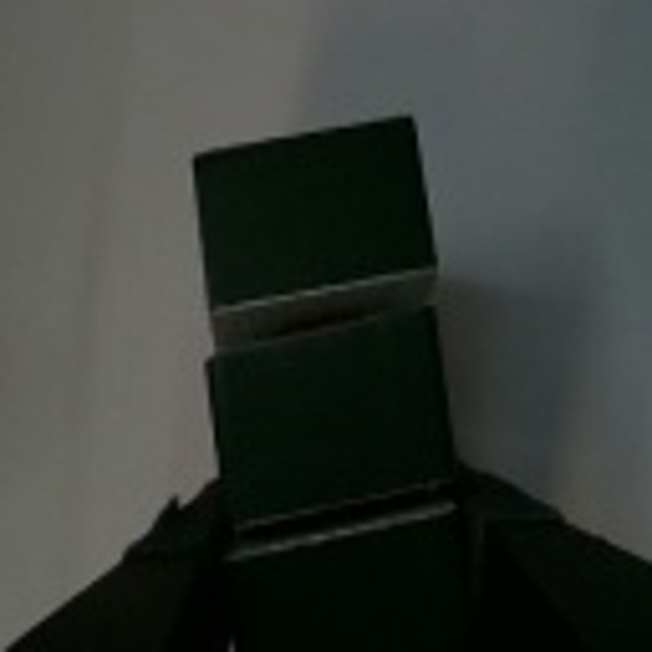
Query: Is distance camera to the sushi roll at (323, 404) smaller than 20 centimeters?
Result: yes
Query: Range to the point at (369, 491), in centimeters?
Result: approximately 11.0 centimeters
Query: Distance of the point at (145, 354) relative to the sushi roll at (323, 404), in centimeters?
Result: approximately 10.1 centimeters
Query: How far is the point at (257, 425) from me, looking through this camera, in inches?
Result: approximately 4.4 inches
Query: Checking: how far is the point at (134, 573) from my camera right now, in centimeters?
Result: approximately 10.3 centimeters
